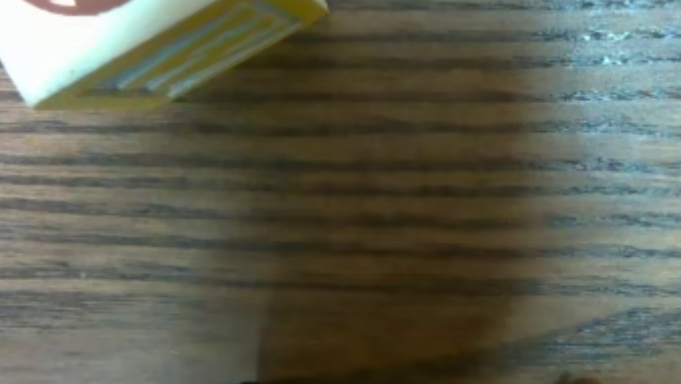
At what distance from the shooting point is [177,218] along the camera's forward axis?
0.102m

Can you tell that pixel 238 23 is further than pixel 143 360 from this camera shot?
No

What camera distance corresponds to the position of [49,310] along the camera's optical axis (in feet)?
0.355

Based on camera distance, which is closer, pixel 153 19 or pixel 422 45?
pixel 153 19

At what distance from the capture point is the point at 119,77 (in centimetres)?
7.6

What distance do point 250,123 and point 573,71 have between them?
47 mm

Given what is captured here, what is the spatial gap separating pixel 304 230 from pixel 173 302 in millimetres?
23

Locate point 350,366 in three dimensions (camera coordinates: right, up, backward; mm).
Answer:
(2, -27, -100)

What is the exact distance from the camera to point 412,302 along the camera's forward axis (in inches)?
3.83

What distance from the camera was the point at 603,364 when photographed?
3.66 inches

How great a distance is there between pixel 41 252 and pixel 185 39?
0.051 m

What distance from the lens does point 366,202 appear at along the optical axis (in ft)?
0.317

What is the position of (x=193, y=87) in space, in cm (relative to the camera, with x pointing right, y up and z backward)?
(-2.1, 1.5, -9.9)

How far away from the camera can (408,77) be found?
93 mm

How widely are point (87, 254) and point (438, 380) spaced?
5.7cm

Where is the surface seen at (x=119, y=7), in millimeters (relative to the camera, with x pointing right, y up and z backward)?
(-21, 18, -68)

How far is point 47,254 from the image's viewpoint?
0.107m

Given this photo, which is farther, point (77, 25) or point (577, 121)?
point (577, 121)

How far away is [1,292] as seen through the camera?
0.109m

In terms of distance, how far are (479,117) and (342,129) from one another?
0.065 feet

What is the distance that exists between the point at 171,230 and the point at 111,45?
0.040m
